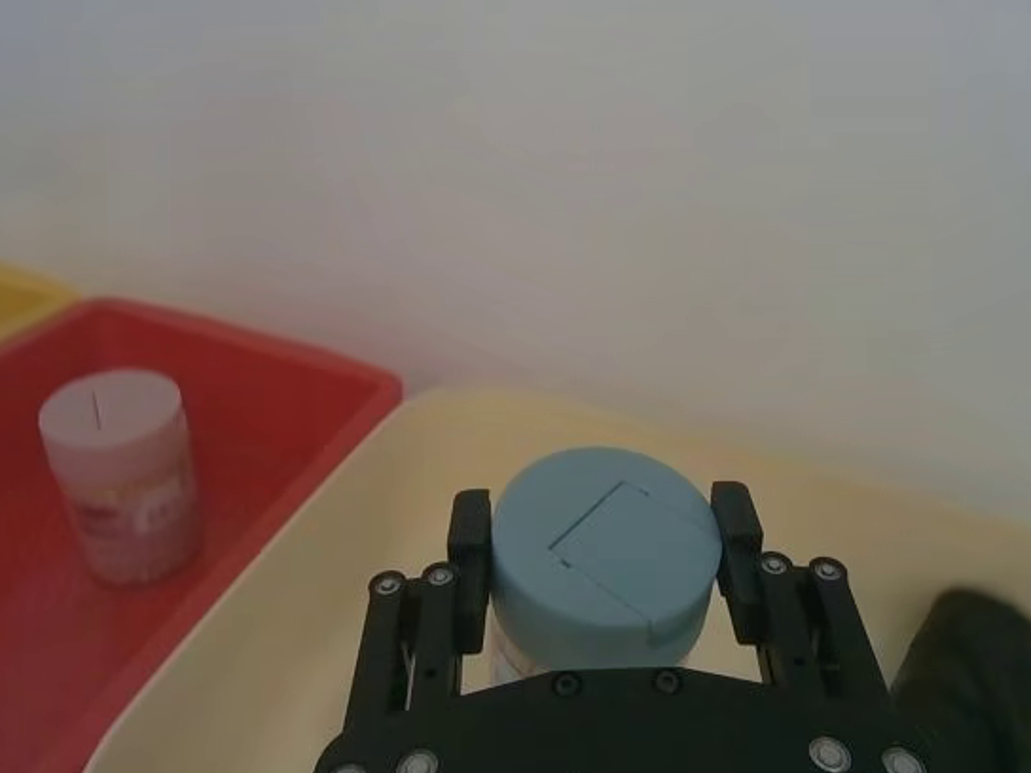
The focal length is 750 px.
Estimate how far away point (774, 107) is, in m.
0.318
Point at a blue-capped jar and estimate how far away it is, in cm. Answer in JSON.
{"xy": [605, 554], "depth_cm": 15.2}
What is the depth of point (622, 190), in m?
0.361
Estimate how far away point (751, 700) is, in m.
0.108
